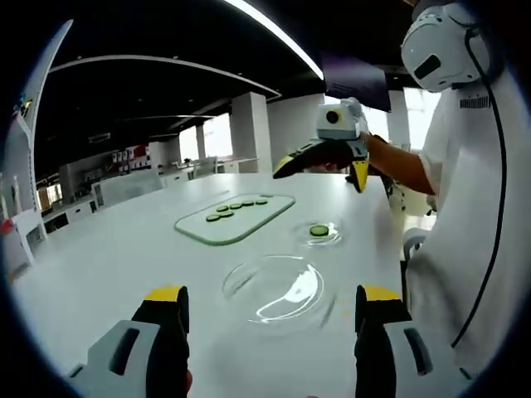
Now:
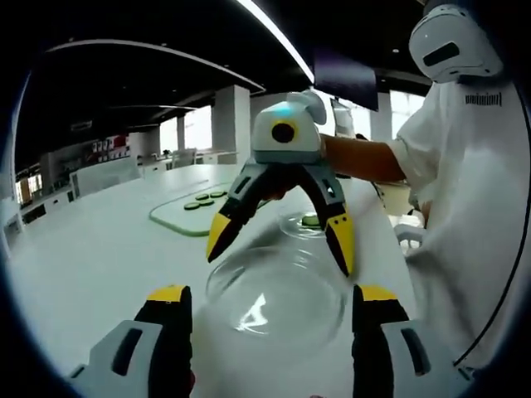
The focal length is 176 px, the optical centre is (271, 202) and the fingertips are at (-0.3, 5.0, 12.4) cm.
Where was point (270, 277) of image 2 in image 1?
[278, 282]
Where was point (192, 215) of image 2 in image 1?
[214, 226]
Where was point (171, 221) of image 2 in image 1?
[195, 232]
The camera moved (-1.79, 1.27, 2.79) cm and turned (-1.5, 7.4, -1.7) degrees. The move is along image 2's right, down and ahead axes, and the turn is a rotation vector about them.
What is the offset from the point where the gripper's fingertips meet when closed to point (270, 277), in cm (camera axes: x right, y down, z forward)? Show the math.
Match in image 1: (278, 282)
Lens distortion: small
Corrected for the turn = (278, 282) rotated by (1.5, -7.4, 1.7) degrees = (253, 277)
Disparity in x = 253 − 270 = -17 px
Pixels from centre = 253 − 271 = -18 px
Depth = (focal length × move right − pixels from centre × move ahead) / disparity = (176 × (-1.79) − (-18) × 2.79) / (-17) = (-315.04 − (-50.22)) / (-17) = -264.82 / (-17) = 15.6 cm
Right of the camera ≈ 0.0 cm
Down from the camera ≈ 7.2 cm
Offset = (right, down, depth) − fingertips = (0.0, 7.2, 15.6) − (-0.3, 5.0, 12.4) = (0.3, 2.2, 3.2) cm
Between the fingers? no
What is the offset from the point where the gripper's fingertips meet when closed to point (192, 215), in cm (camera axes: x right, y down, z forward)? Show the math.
Match in image 1: (214, 226)
Lens distortion: small
Corrected for the turn = (214, 226) rotated by (1.5, -7.4, 1.7) degrees = (187, 220)
Disparity in x = 187 − 192 = -5 px, too small to triangulate
Depth by eye ≈ 28.9 cm
Right of the camera ≈ -14.0 cm
Down from the camera ≈ 2.4 cm
Offset = (right, down, depth) − fingertips = (-14.0, 2.4, 28.9) − (-0.3, 5.0, 12.4) = (-13.7, -2.6, 16.5) cm
Between the fingers? no
